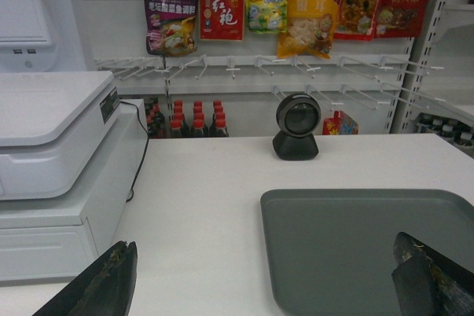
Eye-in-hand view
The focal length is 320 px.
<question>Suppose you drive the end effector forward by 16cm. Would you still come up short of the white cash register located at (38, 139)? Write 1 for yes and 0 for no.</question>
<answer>1</answer>
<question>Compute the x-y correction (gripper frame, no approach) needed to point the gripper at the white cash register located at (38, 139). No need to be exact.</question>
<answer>left 20cm, down 5cm</answer>
